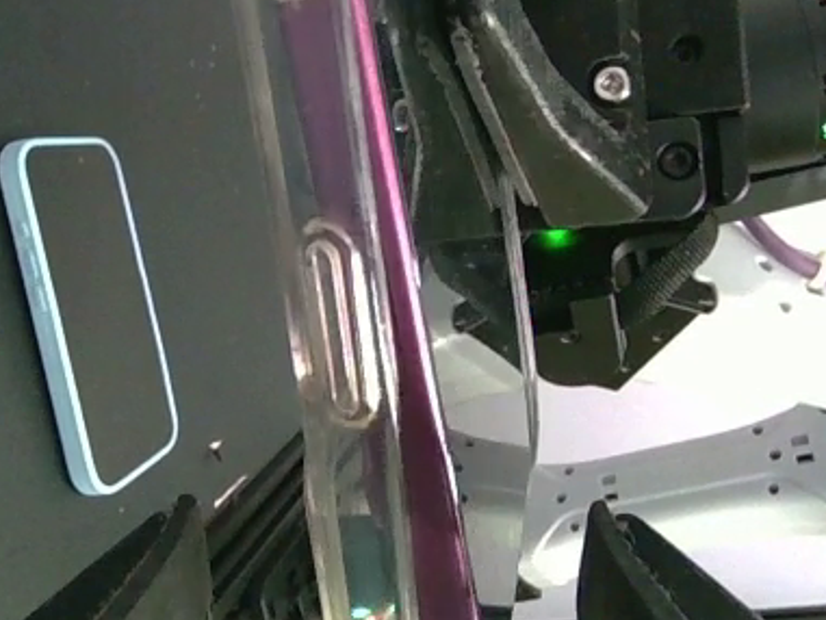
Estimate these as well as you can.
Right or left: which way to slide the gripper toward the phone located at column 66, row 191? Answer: For the phone located at column 66, row 191, it's left.
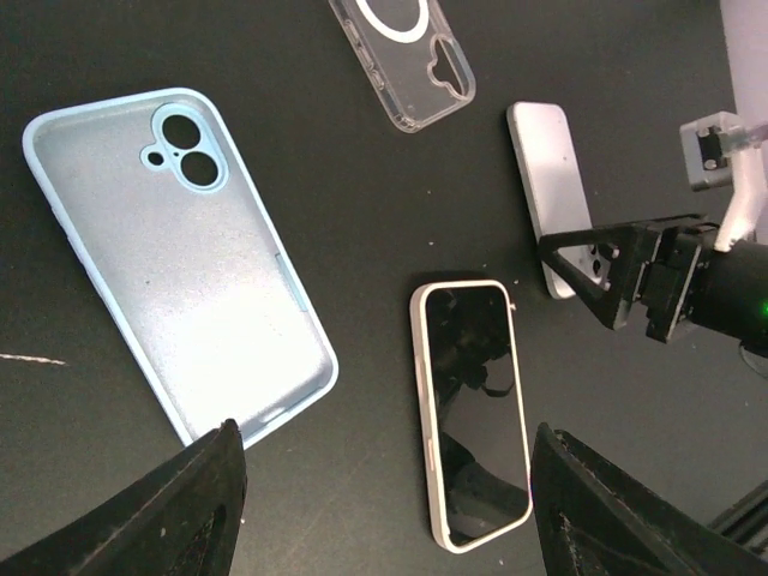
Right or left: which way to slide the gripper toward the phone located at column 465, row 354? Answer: For the phone located at column 465, row 354, it's right.
